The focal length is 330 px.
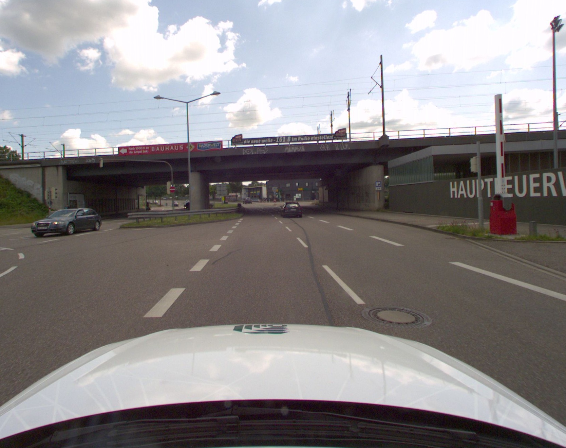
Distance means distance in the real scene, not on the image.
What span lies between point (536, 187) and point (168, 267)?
1657 centimetres

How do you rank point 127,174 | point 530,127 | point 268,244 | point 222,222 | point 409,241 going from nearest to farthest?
point 268,244
point 409,241
point 222,222
point 530,127
point 127,174

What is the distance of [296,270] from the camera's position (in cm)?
742

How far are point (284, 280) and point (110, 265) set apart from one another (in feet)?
15.4

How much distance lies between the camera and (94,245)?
12.1 m

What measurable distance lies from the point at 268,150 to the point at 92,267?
27.8 m

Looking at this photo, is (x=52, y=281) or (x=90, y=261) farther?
(x=90, y=261)

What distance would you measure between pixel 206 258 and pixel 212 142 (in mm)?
27485

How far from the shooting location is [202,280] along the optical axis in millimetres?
6519

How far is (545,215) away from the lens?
15616 mm

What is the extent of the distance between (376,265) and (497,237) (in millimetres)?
6219

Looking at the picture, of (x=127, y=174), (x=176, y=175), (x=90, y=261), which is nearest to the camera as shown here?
(x=90, y=261)

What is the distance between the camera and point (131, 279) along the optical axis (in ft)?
21.6

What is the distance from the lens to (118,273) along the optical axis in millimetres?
7118

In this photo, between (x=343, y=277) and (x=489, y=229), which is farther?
(x=489, y=229)

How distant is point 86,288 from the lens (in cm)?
595

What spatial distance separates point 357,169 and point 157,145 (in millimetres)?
24589

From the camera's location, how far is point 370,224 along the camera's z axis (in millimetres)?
21391

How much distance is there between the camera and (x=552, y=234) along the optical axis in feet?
35.4

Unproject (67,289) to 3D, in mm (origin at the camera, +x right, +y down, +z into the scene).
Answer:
(-3962, 1184, 5803)

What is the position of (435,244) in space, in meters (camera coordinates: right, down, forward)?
(5.05, 0.65, 11.60)

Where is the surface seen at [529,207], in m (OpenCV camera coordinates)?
(11.43, -0.83, 16.41)

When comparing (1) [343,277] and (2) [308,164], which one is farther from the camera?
(2) [308,164]
